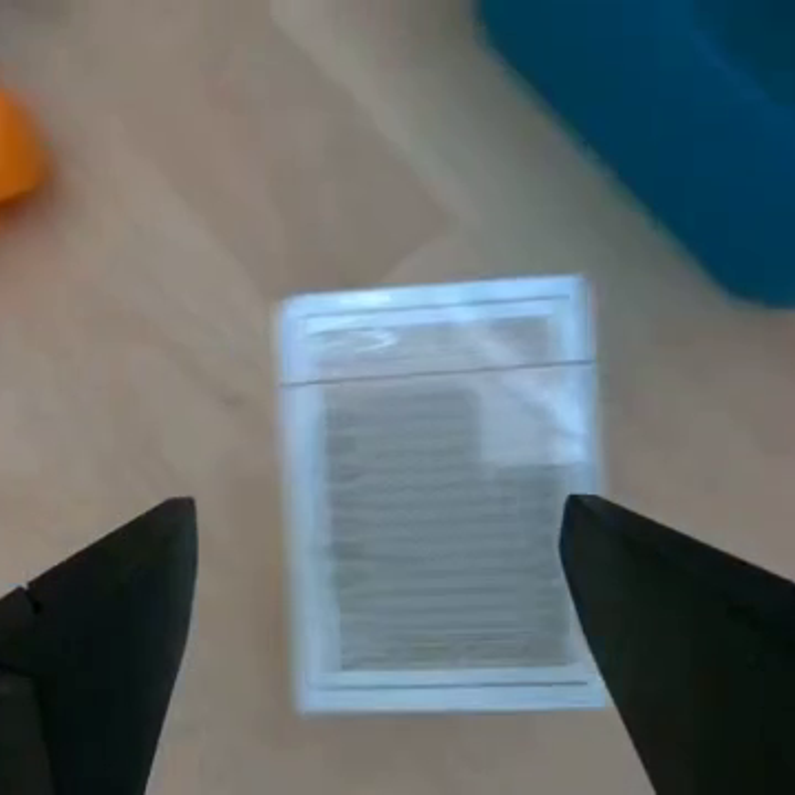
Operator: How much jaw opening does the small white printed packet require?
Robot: 0.073m
